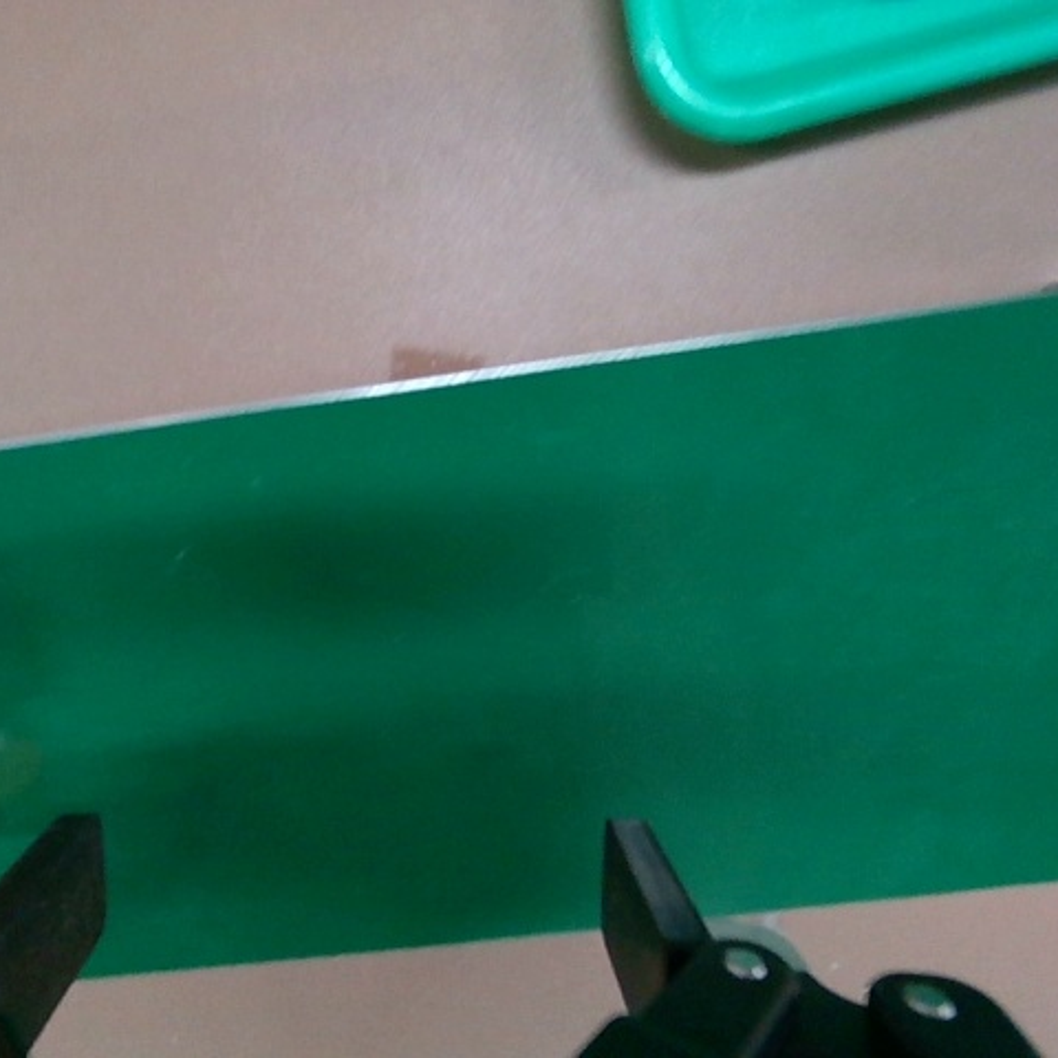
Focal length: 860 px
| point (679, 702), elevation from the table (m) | 0.072 |
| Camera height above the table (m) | 0.277 |
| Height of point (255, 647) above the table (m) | 0.071 |
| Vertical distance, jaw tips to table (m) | 0.127 |
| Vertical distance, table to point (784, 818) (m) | 0.072 |
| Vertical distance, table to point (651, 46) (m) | 0.025 |
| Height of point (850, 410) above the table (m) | 0.071 |
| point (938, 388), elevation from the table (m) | 0.071 |
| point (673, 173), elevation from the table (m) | 0.000 |
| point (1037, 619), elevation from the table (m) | 0.071 |
